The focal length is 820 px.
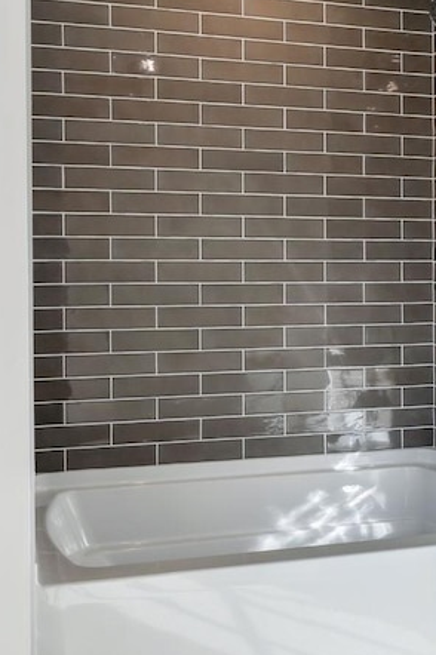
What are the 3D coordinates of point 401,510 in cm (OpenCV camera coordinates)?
(69, 69, 315)

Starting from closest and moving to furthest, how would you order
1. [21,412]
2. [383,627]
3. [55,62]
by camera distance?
[21,412] < [383,627] < [55,62]

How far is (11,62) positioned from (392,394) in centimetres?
201

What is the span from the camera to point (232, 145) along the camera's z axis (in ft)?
9.70

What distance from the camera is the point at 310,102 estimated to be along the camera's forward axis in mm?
3038

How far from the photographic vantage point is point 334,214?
3.10 metres

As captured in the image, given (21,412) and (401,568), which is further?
(401,568)

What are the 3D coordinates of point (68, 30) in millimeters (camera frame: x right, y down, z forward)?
(-508, -1014, 2762)

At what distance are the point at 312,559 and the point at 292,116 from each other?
1.62 meters

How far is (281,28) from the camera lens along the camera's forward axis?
2.99m

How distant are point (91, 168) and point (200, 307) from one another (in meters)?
0.62

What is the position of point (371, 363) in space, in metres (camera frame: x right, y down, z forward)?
(0.59, 0.14, 3.18)

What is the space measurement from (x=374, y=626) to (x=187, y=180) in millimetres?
1579

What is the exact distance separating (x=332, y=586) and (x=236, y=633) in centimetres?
28

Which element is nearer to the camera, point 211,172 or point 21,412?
point 21,412

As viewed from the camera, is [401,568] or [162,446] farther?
[162,446]

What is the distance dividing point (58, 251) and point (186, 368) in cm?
61

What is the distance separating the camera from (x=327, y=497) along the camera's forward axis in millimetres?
3048

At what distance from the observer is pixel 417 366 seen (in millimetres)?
3243

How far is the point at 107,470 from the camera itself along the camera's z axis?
287cm

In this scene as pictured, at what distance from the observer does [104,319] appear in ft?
9.36

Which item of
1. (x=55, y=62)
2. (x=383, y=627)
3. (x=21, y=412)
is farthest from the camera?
(x=55, y=62)

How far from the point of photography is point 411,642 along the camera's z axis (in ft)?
7.46
